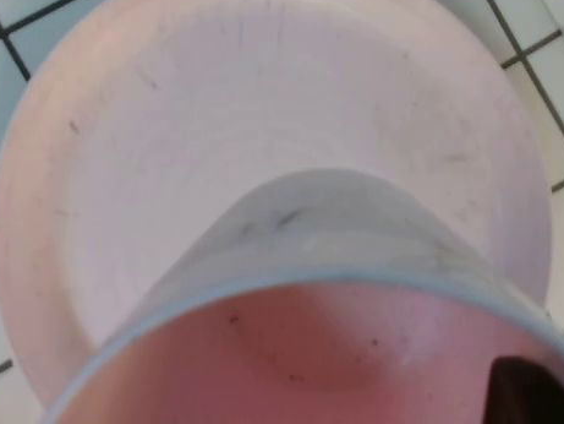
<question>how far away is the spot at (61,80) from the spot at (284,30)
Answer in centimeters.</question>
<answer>9 cm</answer>
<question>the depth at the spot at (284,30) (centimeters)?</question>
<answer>30 cm</answer>
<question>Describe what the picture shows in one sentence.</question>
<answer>A cup-like object with a pale bluish-grey outside and a pink inside is close to the camera, in front of a round pale pink plate on a light tiled surface with dark grid lines.</answer>
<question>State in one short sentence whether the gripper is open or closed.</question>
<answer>It can't be told, because too little of the gripper is visible.</answer>
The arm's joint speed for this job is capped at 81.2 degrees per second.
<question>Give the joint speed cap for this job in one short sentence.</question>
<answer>The joint speed cap is 81.2 degrees per second.</answer>
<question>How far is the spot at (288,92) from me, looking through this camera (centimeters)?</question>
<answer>30 cm</answer>
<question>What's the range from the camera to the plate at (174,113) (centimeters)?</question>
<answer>29 cm</answer>
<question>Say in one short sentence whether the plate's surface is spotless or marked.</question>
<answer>The plate's surface is marked with small dark scuffs.</answer>
